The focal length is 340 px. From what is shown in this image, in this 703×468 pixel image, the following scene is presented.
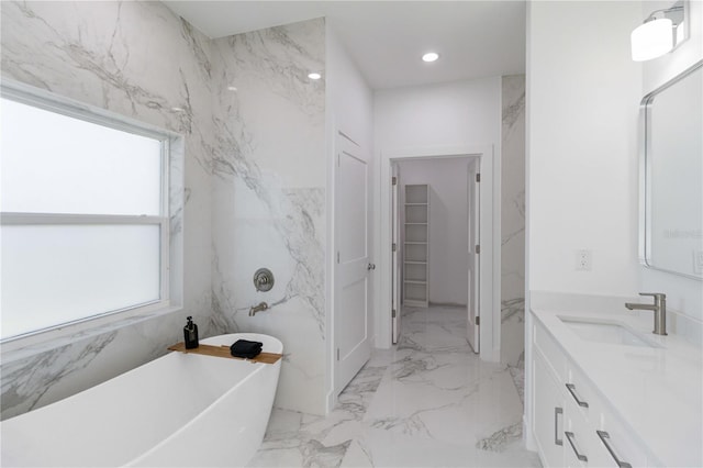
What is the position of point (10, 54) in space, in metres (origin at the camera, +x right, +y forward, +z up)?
(-1.54, 1.54, 0.81)

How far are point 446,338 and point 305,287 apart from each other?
93.2 inches

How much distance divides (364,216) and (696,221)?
2.33m

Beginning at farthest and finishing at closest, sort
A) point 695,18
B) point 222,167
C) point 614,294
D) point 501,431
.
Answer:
point 222,167 > point 501,431 > point 614,294 > point 695,18

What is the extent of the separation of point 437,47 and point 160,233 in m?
2.59

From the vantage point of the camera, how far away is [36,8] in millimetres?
1635

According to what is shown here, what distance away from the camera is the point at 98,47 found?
1900 millimetres

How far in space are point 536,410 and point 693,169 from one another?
140 cm

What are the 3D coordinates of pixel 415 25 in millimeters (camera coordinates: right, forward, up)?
(470, 2496, 1524)

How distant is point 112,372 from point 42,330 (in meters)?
0.42

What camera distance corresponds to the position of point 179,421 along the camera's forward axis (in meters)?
2.03

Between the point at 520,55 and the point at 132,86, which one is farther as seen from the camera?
the point at 520,55

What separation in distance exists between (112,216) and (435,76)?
299 centimetres

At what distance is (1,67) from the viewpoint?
150 cm

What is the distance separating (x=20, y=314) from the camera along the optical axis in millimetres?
1668

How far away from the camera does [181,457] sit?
133 centimetres

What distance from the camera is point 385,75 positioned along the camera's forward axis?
3.32 metres

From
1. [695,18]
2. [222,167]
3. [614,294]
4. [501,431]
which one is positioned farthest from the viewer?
[222,167]

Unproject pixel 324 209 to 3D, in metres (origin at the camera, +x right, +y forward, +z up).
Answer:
(-0.19, 2.42, 0.18)

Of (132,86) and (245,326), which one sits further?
(245,326)

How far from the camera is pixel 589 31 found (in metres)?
1.93

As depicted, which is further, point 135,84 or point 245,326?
point 245,326

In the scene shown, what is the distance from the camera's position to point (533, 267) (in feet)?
6.62
